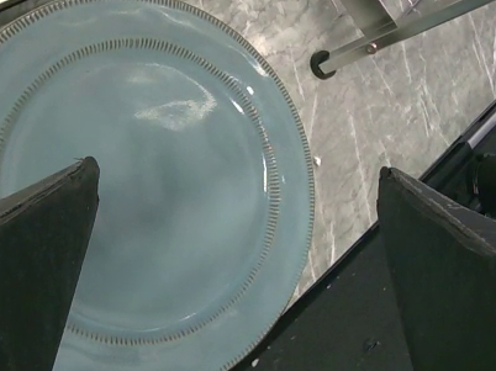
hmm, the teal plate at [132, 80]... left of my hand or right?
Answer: That's left.
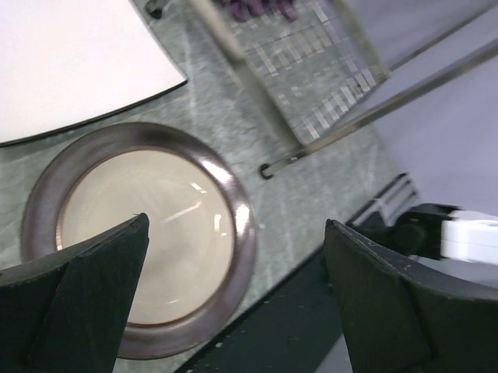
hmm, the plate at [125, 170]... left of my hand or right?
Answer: That's left.
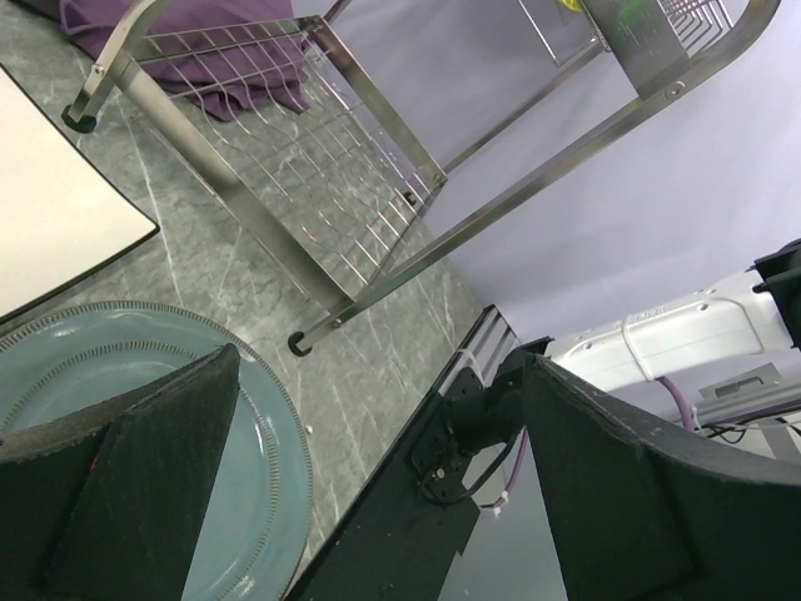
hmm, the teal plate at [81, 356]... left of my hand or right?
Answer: That's left.
